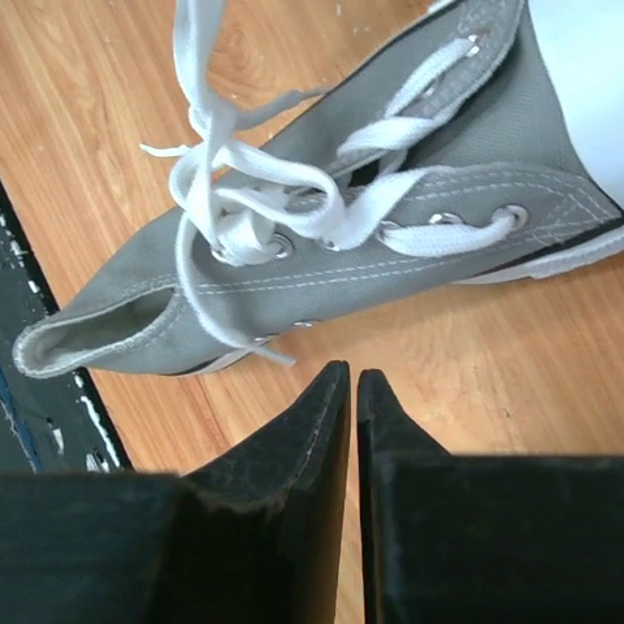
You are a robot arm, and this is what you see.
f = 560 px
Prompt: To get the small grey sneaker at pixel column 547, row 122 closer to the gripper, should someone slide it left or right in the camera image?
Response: left

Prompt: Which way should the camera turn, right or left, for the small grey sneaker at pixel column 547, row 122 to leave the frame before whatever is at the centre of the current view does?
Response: left

